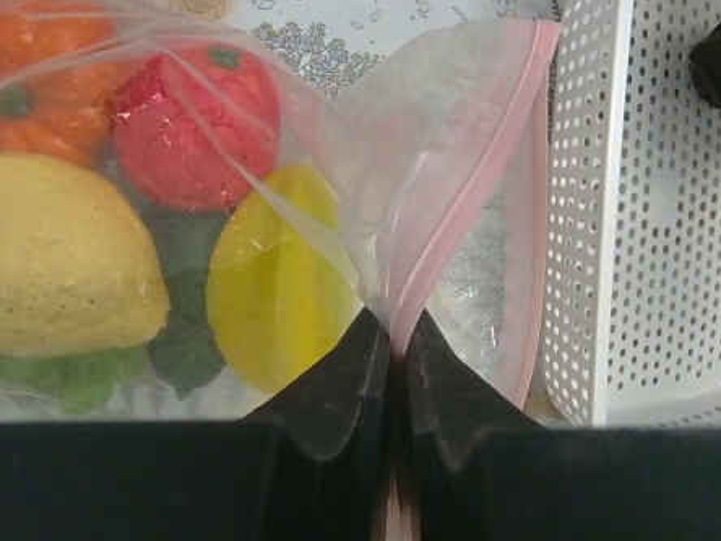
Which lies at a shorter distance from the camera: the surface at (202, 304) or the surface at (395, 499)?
That's the surface at (395, 499).

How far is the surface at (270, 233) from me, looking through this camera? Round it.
Close to 0.25 meters.

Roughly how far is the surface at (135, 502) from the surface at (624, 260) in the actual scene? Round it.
Estimated: 0.43 meters.

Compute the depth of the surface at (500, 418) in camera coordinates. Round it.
I'd estimate 0.08 meters.

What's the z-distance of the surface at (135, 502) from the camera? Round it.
Somewhere near 0.03 meters.

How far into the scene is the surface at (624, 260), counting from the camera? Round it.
Roughly 0.42 meters from the viewpoint.

